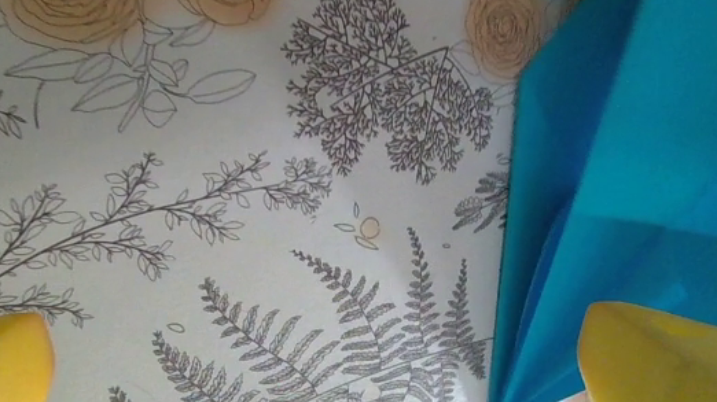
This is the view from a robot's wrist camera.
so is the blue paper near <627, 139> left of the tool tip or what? No
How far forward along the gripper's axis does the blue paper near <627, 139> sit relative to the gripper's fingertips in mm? About 93 millimetres, forward only.
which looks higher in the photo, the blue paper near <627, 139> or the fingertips The blue paper near <627, 139> is higher in the photo.
